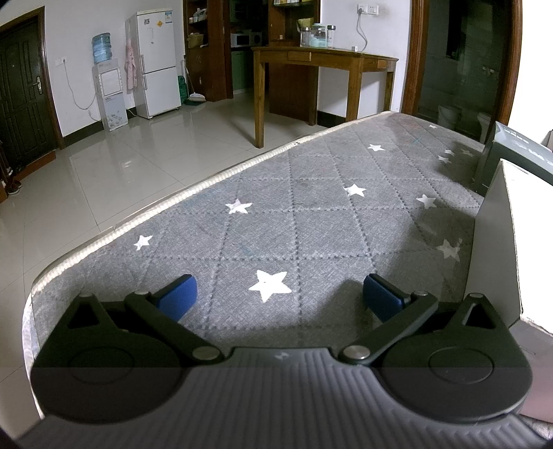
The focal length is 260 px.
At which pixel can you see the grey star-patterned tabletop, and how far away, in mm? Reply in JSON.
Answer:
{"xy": [311, 207], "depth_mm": 226}

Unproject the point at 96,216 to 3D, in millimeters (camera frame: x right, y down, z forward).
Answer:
(-1149, 18, 1261)

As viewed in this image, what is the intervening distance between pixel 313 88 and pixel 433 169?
84.16 inches

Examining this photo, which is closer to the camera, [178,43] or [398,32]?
[398,32]

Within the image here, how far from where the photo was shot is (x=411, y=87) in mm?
1473

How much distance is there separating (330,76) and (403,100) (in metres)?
0.709

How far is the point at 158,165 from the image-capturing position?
1748mm

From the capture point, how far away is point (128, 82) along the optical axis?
258.4cm

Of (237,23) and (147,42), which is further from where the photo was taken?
(237,23)

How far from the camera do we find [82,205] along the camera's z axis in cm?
134.5

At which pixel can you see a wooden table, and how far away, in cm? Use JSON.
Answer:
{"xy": [326, 62], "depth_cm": 116.6}

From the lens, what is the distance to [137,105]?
9.344 ft

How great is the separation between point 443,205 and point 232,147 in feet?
6.178

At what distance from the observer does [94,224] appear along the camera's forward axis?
3.935ft

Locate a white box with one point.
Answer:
(498, 249)

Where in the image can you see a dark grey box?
(518,155)

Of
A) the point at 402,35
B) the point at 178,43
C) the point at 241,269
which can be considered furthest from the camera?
the point at 178,43

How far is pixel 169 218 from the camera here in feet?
0.692

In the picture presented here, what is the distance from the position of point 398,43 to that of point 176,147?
6.418 feet

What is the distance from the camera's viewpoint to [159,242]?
0.615 ft

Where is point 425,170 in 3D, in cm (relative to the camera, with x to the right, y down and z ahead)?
(18.8, -5.6, 29.4)
